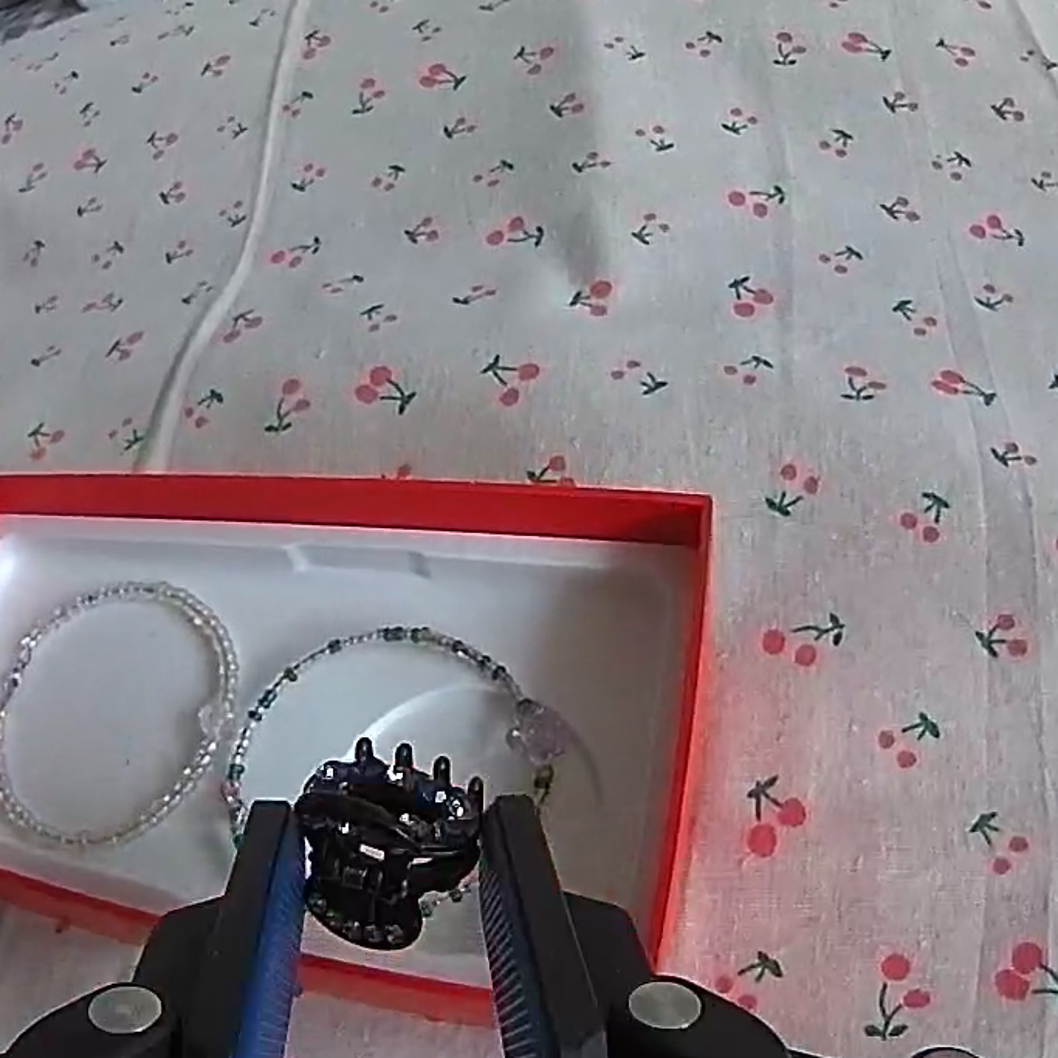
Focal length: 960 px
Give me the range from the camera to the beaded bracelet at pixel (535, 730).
Approximately 16.9 centimeters.

